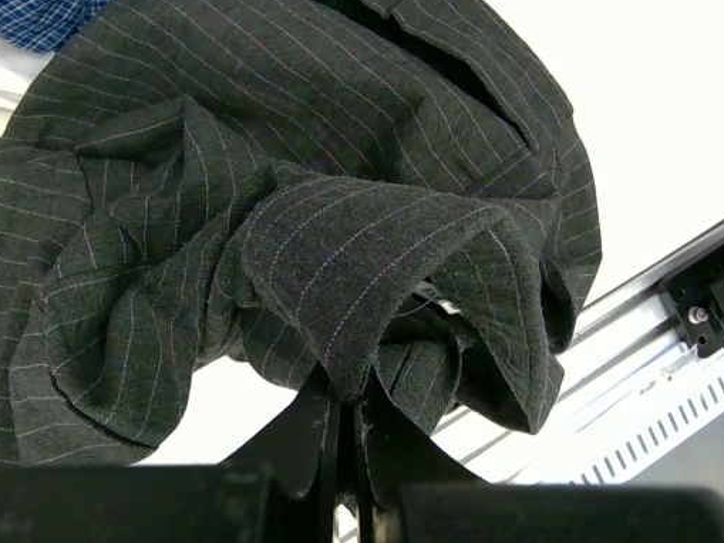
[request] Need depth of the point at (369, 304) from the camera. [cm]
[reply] 11.2 centimeters.
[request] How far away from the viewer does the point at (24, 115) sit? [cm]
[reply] 28.0 centimeters.
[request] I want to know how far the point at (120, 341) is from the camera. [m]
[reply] 0.237 meters.
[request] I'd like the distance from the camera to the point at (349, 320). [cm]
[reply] 11.3 centimeters.
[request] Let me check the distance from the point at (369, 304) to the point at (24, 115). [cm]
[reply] 25.7 centimeters.
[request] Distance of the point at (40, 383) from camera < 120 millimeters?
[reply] No.
